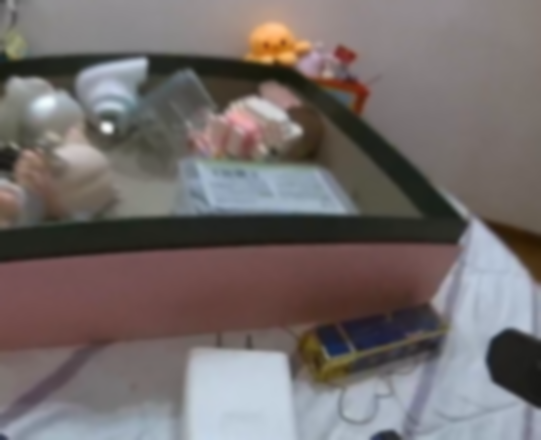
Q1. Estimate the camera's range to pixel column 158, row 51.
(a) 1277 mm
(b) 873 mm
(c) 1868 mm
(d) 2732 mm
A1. a

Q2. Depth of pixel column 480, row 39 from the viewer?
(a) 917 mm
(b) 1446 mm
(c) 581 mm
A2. b

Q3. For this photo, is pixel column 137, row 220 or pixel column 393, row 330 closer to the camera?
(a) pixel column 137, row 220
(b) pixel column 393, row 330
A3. a

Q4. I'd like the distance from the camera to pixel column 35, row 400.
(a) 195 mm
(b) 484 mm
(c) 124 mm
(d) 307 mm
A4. c

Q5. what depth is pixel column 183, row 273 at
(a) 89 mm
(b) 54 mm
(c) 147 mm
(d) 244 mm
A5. c

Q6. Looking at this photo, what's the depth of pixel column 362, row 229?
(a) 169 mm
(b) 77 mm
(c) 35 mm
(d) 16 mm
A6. a

